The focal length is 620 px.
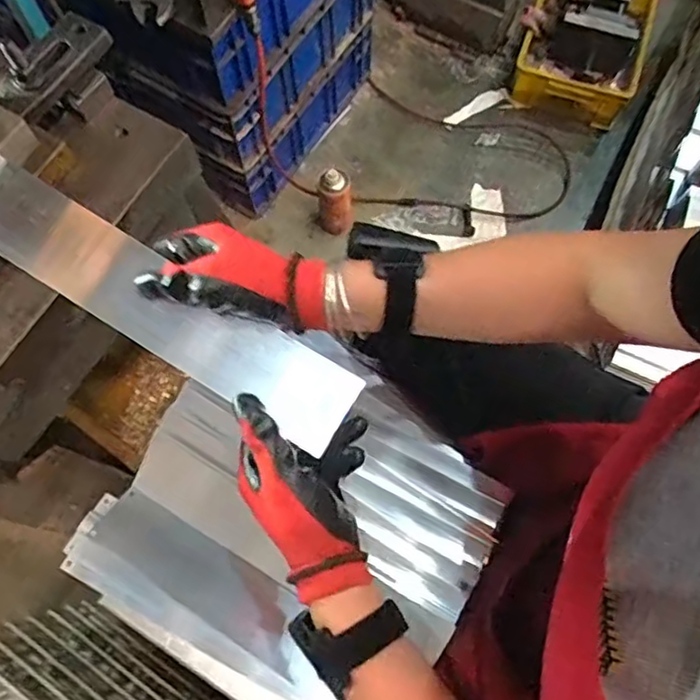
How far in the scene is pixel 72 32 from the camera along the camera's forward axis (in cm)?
55.5

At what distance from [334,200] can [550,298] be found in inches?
34.10

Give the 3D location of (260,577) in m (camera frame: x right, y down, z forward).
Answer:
(-0.083, 0.212, 0.597)

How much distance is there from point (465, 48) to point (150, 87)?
2.616ft

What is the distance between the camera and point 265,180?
1250 millimetres

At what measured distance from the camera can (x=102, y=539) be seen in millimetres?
590

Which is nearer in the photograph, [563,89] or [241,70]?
[241,70]

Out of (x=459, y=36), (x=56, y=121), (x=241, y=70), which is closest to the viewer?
(x=56, y=121)

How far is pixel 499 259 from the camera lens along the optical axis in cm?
42.3

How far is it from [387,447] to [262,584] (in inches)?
6.72

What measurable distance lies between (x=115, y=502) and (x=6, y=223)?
0.956ft

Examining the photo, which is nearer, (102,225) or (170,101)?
(102,225)

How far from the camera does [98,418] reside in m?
1.083

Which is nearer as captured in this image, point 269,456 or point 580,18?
point 269,456

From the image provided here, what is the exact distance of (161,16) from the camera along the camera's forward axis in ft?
2.649

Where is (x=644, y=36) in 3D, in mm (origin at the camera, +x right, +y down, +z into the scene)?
(660, -701, 1333)

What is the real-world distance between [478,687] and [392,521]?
0.485 ft

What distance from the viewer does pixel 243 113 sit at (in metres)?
1.044

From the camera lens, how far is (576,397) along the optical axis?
588mm

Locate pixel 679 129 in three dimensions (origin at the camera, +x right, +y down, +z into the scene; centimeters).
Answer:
(57.9, -38.7, 105.2)

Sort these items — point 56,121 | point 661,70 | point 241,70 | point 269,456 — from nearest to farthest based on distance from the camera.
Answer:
point 269,456 < point 56,121 < point 241,70 < point 661,70

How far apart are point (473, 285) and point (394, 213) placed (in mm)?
930

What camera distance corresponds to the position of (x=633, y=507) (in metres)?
0.301
